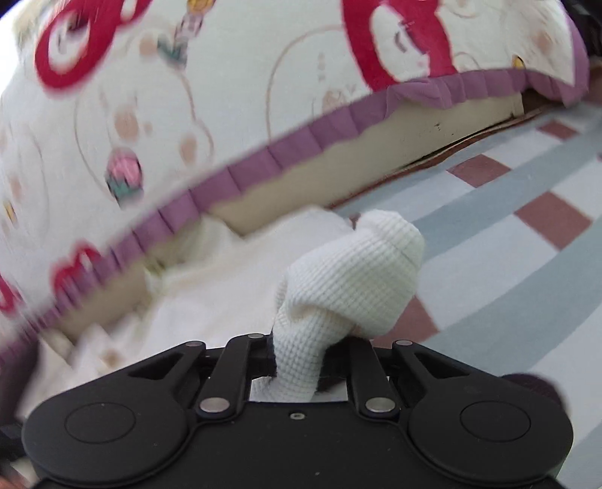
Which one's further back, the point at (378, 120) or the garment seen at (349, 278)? the point at (378, 120)
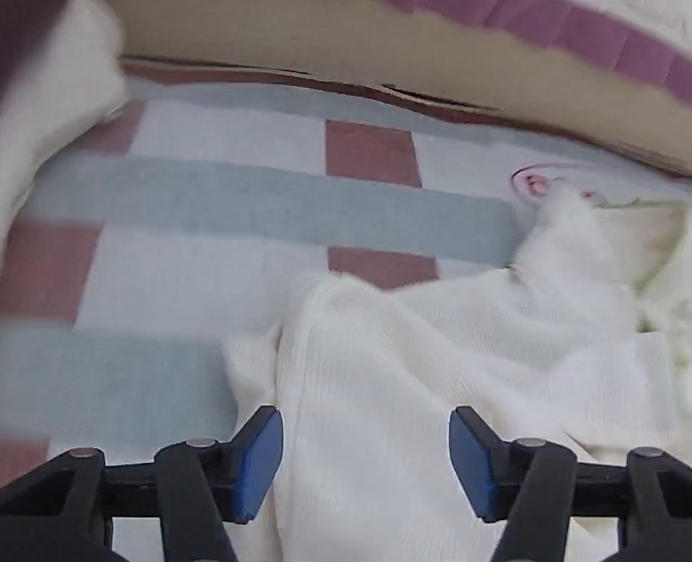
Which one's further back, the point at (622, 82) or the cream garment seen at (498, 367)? the point at (622, 82)
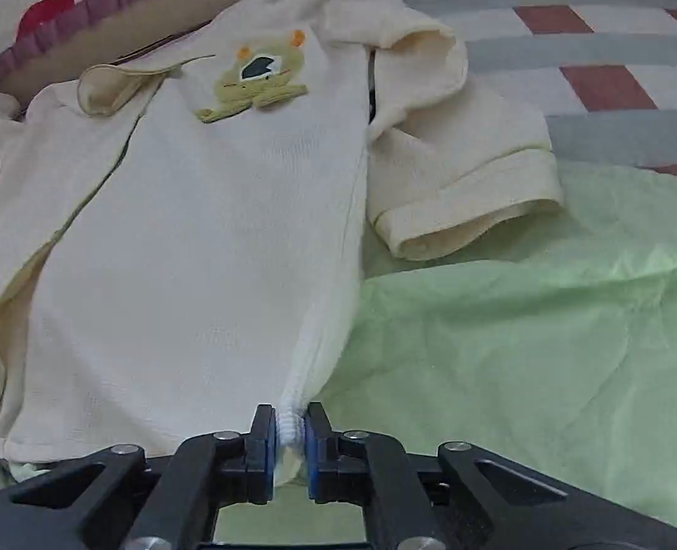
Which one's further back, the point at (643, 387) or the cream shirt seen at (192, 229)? the cream shirt seen at (192, 229)
